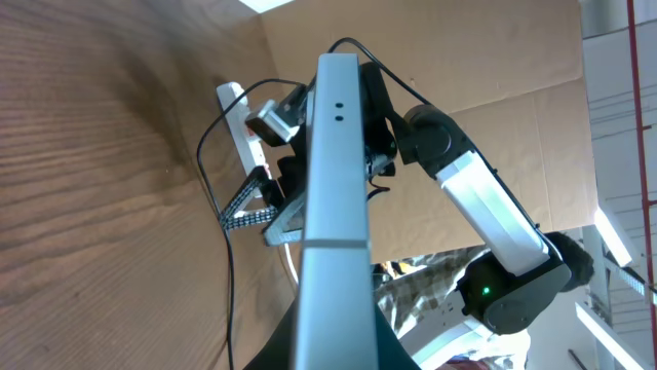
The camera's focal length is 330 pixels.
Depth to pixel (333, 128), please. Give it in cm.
10.2
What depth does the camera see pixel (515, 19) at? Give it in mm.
831
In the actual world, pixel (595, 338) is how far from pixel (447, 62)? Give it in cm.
366.3
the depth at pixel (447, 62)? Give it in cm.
88.2
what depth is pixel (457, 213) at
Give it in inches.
38.1
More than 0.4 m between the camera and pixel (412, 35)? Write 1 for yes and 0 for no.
1
